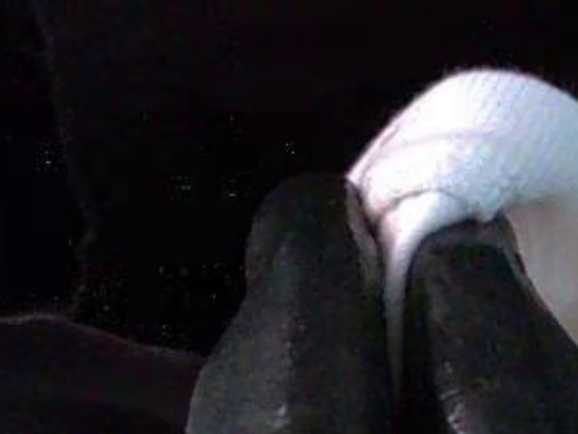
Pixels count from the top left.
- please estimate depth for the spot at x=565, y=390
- The camera is 6.0 centimeters from the spot at x=565, y=390.
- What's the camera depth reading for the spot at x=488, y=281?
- 6.8 centimeters from the camera.
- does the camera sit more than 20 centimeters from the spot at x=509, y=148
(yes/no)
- no
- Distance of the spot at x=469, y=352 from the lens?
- Somewhere near 6.3 centimeters.
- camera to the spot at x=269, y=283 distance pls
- Estimated at 6.9 centimeters.
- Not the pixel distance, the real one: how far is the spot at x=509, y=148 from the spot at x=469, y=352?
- Looks like 2.7 centimeters.
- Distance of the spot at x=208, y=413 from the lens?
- Maybe 6.3 centimeters.
